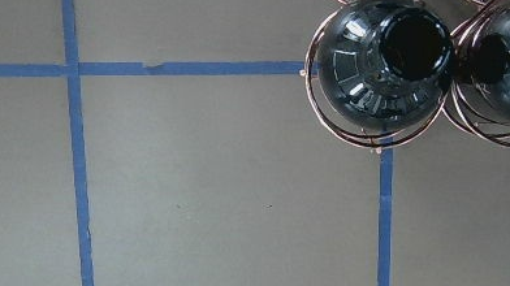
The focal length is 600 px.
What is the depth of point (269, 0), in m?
0.457
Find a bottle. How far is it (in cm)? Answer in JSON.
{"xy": [385, 50], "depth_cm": 21.5}
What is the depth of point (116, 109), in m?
0.472
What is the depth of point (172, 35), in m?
0.461
